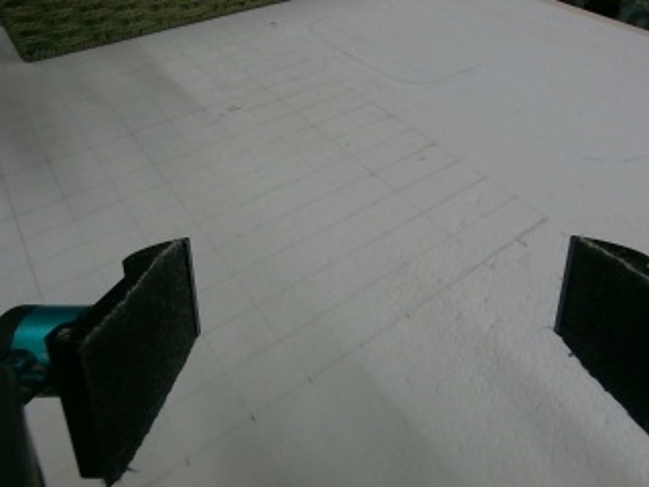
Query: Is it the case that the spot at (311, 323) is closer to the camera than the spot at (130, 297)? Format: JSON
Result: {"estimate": false}
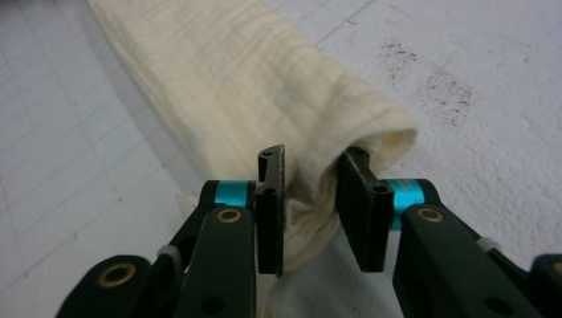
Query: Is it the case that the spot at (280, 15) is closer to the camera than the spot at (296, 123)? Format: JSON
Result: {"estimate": false}
